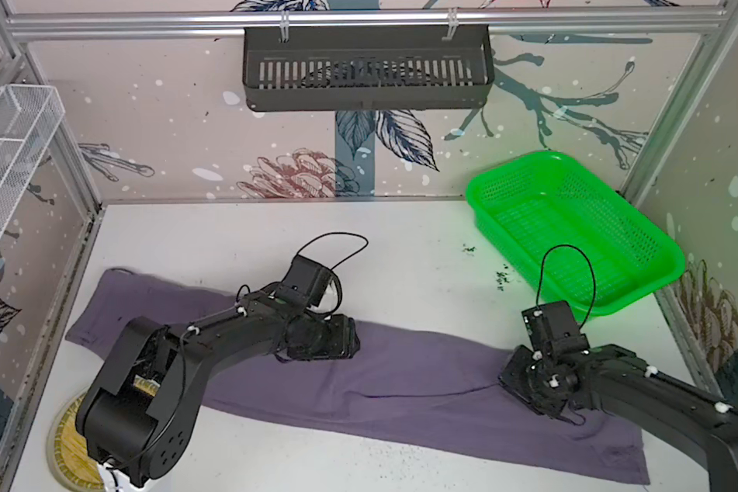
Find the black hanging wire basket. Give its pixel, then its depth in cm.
(369, 67), 108.9 cm
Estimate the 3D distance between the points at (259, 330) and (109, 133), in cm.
71.1
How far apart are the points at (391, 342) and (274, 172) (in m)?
0.487
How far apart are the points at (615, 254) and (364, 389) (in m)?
0.592
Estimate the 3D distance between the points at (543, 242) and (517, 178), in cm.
14.6
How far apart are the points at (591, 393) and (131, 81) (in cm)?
94.8
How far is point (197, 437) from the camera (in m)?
0.907
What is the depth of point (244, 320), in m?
0.654
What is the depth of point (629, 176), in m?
1.232
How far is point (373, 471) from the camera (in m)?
0.868
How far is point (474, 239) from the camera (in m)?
1.186
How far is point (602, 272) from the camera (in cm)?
110.8
